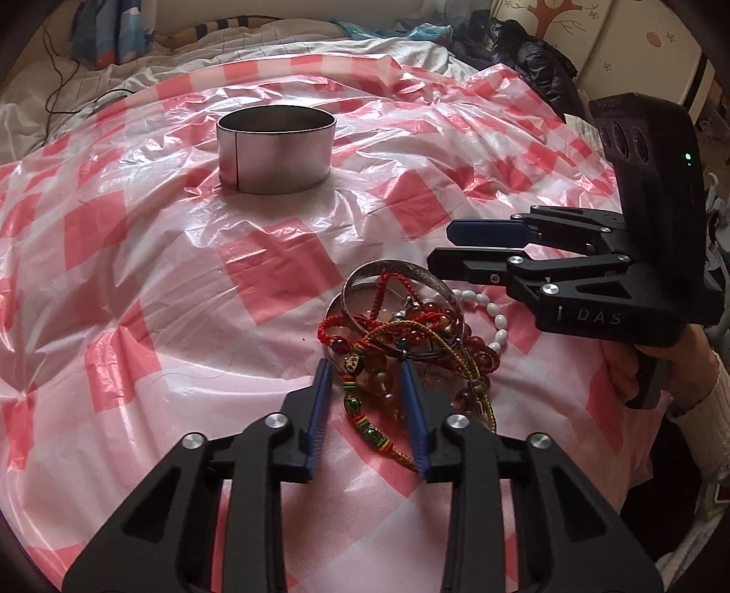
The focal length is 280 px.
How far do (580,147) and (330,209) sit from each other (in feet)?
2.274

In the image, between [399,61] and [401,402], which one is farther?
[399,61]

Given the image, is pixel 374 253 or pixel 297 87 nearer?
pixel 374 253

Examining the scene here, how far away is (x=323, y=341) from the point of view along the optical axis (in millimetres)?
129

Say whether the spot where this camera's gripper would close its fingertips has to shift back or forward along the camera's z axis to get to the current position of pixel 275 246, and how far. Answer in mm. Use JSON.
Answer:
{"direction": "forward", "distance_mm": 25}

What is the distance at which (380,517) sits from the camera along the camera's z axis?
0.086 metres

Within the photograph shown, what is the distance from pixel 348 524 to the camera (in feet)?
0.269

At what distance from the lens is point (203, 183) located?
0.191 m

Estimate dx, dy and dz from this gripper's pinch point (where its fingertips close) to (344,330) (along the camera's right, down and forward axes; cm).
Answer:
(-0.9, -1.9, 0.8)

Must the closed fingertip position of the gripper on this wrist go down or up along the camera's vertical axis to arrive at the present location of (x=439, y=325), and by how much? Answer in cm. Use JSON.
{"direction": "up", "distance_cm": 2.1}

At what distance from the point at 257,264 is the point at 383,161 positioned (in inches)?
5.98

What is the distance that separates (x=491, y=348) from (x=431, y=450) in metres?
0.088

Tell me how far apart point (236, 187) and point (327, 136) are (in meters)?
0.080

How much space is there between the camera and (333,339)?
12.8 centimetres

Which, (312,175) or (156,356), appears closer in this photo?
(156,356)

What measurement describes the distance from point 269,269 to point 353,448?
0.102 metres

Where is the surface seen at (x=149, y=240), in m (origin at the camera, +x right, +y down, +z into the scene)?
(-0.139, -0.037, 0.141)

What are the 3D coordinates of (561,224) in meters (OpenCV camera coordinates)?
(0.122, -0.045, 0.137)

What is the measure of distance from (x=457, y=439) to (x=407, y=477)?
0.048 metres

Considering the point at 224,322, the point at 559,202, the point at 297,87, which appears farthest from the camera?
the point at 297,87

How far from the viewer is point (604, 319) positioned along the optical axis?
0.078 m

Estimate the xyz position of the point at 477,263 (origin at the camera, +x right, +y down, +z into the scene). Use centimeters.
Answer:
(5.8, -1.7, 13.5)

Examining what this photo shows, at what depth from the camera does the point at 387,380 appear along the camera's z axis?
0.124m

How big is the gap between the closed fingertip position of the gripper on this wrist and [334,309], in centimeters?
3.8

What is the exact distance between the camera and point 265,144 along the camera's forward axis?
0.163 meters

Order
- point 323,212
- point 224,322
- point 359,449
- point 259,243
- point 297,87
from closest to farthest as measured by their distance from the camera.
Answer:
point 359,449, point 224,322, point 259,243, point 323,212, point 297,87

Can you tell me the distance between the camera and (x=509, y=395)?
13.6 cm
